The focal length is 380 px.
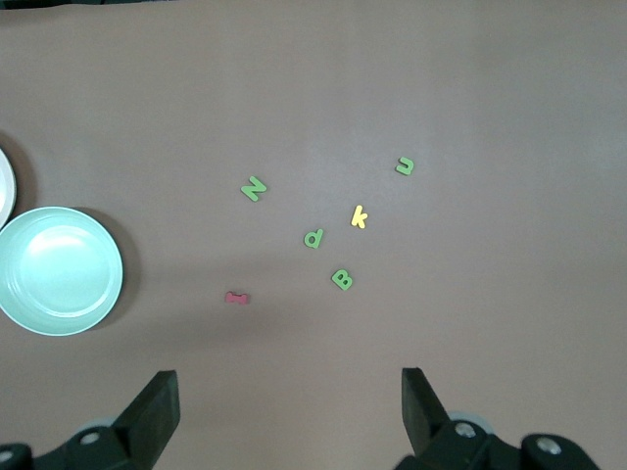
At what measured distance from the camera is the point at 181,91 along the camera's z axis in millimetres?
583

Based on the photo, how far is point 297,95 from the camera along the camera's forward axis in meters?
0.591

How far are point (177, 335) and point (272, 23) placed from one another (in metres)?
0.513

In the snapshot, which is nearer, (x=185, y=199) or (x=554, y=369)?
(x=185, y=199)

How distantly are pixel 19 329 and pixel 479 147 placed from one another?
0.791m

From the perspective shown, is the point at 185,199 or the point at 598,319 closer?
the point at 185,199

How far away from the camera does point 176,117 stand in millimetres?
585

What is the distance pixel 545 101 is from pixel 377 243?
355 mm

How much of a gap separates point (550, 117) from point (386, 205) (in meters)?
0.302

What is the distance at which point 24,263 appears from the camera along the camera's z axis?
1.926 ft

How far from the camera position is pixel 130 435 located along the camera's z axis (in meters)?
0.113

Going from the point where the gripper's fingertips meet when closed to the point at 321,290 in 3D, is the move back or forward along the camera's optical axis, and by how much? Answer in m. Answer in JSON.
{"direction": "forward", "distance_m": 0.449}

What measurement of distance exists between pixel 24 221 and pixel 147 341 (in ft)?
0.852

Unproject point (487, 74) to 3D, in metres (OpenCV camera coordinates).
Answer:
(0.274, -0.258, 0.600)

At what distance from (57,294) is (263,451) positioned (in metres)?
0.419

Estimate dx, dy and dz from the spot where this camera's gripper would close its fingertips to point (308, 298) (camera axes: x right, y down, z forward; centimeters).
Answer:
(-0.1, 4.0, 44.9)

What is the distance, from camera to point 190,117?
586 millimetres

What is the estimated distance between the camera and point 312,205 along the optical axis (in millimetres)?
603

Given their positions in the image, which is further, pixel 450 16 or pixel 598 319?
pixel 598 319

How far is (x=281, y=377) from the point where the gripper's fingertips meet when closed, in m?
0.489

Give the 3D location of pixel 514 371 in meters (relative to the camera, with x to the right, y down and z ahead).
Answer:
(0.337, 0.228, 0.636)

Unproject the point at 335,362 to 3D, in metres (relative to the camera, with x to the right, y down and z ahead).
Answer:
(0.033, 0.207, 0.622)

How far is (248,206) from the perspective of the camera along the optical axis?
59.9cm

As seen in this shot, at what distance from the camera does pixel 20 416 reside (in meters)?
0.607

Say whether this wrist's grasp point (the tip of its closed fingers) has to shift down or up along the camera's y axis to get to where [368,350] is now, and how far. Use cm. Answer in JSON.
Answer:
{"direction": "down", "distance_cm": 12.7}
